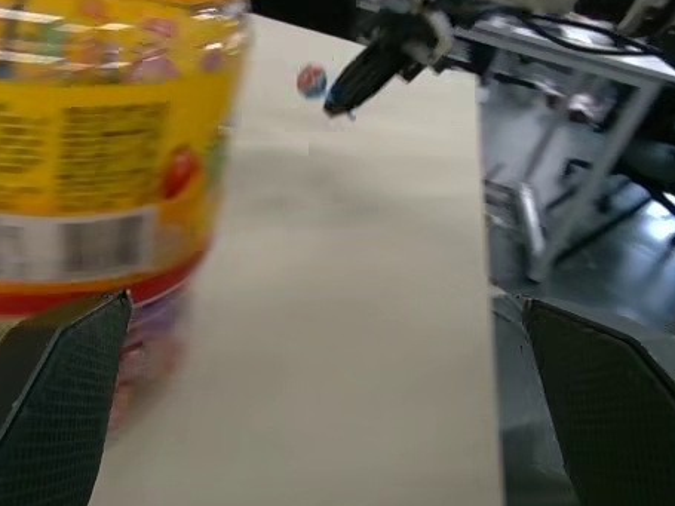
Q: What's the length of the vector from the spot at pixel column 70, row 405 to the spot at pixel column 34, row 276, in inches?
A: 3.7in.
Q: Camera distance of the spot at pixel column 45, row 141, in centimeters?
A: 13.1cm.
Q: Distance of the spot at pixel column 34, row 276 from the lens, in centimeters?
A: 15.1cm.
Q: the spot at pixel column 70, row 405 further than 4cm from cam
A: Yes.
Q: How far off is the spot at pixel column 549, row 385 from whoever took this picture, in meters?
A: 0.096m.
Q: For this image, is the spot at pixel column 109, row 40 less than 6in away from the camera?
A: Yes.
